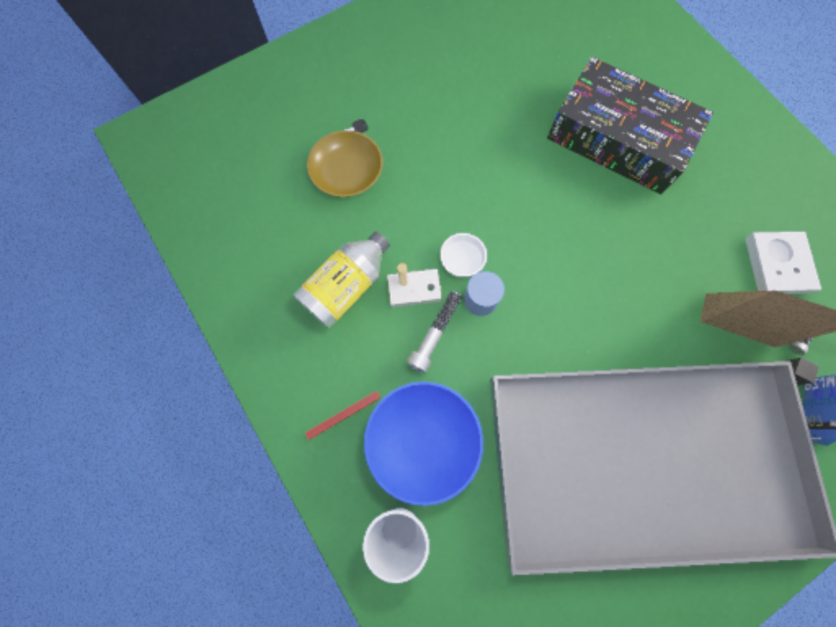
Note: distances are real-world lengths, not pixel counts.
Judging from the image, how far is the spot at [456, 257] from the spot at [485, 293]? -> 9.1 cm
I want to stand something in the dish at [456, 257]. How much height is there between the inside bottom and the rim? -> 1.4 cm
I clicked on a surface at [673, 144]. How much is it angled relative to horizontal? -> 0 deg
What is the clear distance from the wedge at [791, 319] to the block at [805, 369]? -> 2.2 cm
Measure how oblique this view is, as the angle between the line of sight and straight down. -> 16 deg
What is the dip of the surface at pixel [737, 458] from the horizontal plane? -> 0 deg
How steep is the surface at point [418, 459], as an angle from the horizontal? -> 2 deg
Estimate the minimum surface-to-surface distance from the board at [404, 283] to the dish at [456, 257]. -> 1.1 cm
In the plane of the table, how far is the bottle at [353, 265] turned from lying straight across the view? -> 49 deg
